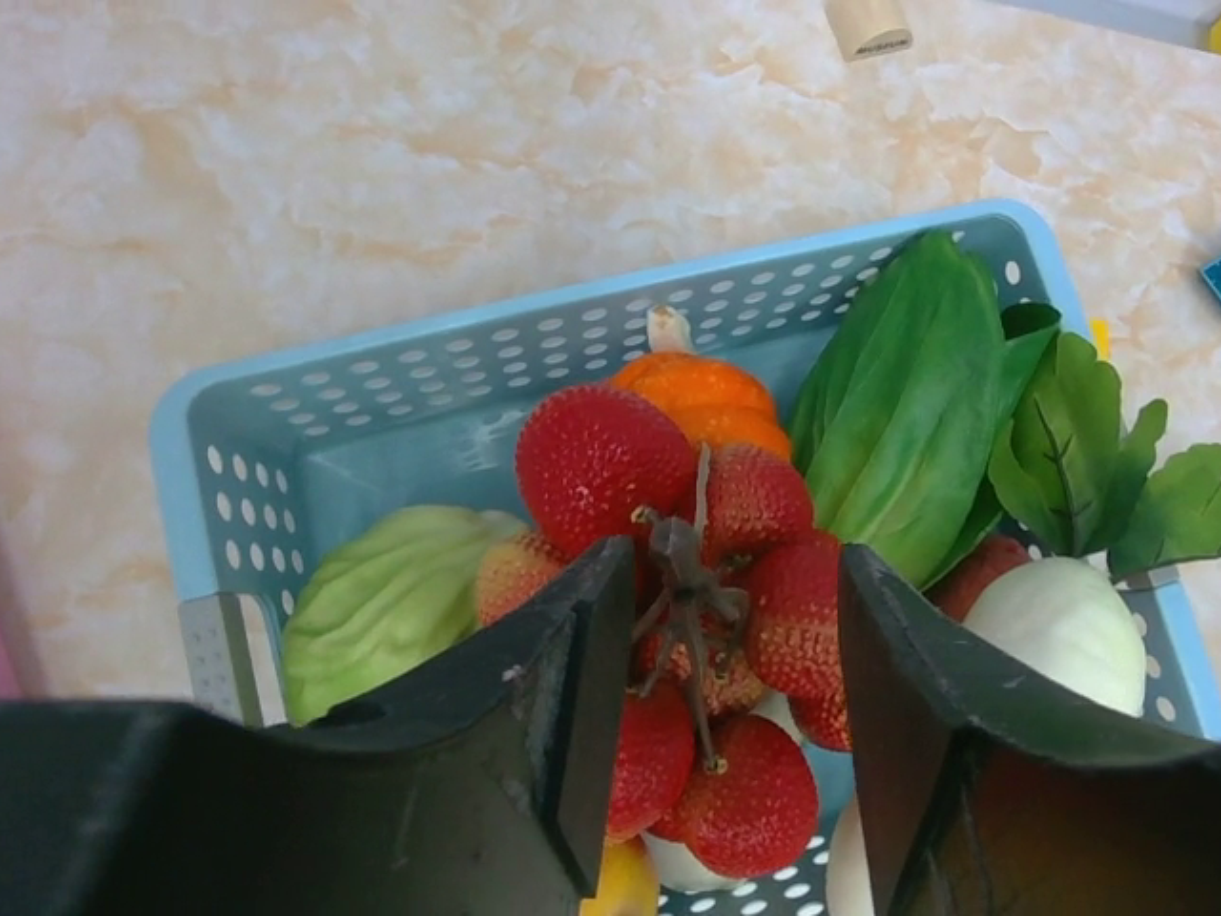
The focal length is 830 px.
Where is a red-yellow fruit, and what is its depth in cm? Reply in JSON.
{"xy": [605, 462], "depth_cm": 17.3}
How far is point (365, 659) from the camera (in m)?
0.226
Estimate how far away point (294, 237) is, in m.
0.335
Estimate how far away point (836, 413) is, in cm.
28.1
